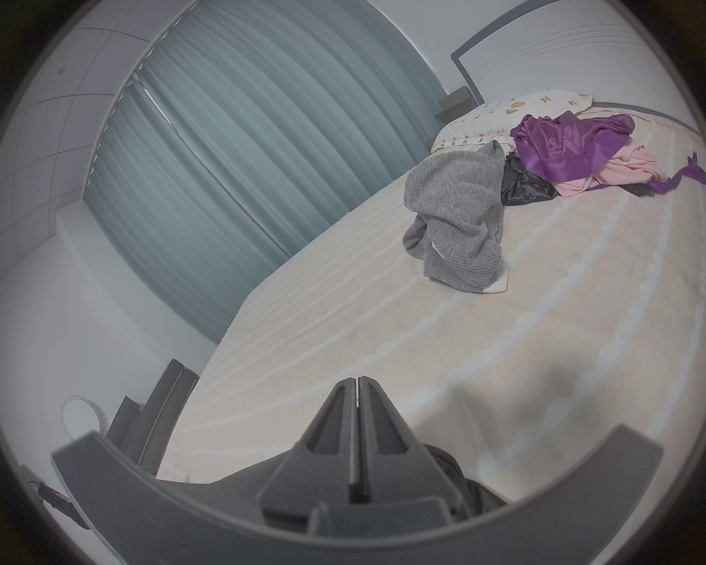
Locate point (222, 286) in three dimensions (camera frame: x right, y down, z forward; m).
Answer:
(-1.207, 0.039, 1.562)

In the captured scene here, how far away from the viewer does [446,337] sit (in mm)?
183

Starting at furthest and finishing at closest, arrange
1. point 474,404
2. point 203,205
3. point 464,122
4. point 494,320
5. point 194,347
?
point 194,347
point 203,205
point 464,122
point 494,320
point 474,404

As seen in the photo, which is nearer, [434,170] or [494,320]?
[494,320]

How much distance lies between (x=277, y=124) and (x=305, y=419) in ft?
4.911

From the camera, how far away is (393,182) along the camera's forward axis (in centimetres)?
90.9

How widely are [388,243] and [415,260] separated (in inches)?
4.91

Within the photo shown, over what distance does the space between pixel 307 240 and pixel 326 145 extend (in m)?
0.677

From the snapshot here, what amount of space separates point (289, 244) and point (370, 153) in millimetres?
874

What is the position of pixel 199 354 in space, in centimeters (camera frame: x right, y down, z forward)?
(-178.1, 83.4, 175.9)

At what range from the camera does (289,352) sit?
358mm

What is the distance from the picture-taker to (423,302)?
0.781 feet

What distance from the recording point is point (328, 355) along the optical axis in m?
0.281

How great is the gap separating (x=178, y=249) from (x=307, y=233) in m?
1.256

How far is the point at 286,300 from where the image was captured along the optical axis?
60.2cm

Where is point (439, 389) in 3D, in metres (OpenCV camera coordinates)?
(0.080, 0.097, 0.150)

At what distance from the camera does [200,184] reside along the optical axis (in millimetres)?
1105

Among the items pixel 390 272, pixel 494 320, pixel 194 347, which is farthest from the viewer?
pixel 194 347

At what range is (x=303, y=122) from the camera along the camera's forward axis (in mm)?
986

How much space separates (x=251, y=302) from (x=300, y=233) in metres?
0.629

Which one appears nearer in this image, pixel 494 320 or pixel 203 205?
pixel 494 320

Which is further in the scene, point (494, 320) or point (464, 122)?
point (464, 122)

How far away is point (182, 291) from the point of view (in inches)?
61.98
